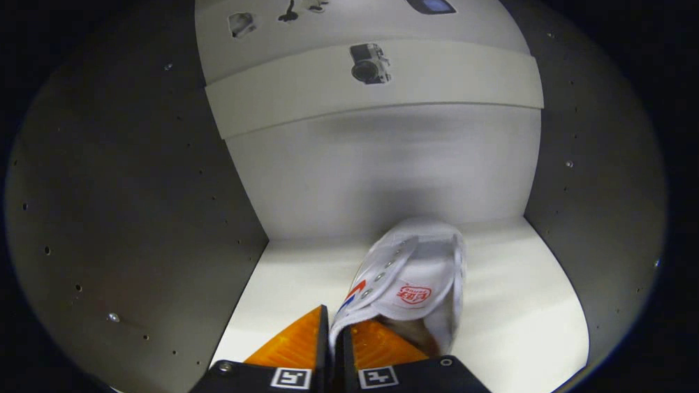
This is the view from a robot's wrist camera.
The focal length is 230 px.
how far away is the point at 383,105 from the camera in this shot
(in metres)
~0.166 m.
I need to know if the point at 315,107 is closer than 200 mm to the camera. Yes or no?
Yes.
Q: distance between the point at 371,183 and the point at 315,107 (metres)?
~0.090 m.
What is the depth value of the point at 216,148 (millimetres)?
~180 mm.
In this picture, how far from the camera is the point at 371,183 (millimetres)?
~206 mm.
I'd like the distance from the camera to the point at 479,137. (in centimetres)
~17.2 cm.
